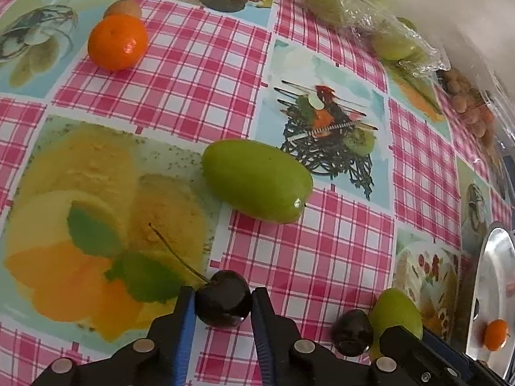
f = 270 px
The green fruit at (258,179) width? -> Something like 3.3 centimeters.
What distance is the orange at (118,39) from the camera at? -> It's 11.9 centimeters away.
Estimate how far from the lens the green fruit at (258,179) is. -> Approximately 11.8 centimeters.
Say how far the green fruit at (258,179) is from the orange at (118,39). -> Somewhere around 11.1 centimeters.
